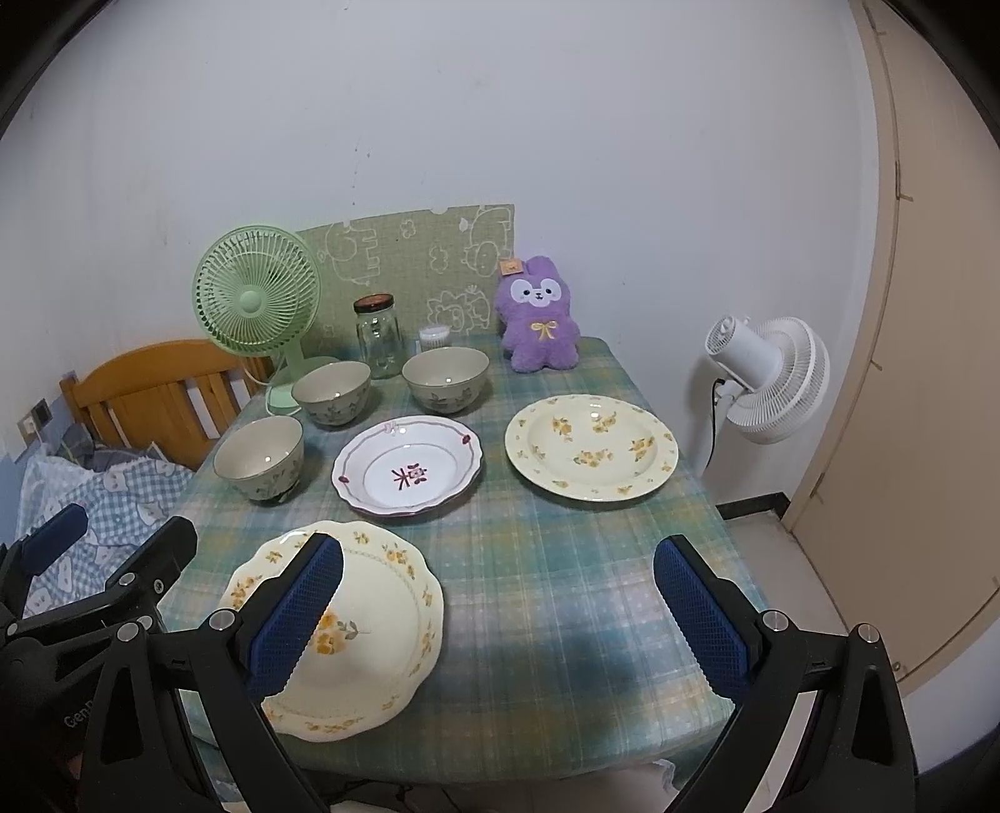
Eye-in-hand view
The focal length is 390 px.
> Knock the green fan near (255, 292) into the purple plush near (532, 300): which way does the purple plush near (532, 300) go on camera, right or left?
right
> In the camera image, which one lacks the other on its left side: the white fan near (775, 363) or the purple plush near (532, 300)?
the purple plush
> Which way could the white fan near (775, 363) slide in the image and risk hitting the green fan near (255, 292), right or left?
left
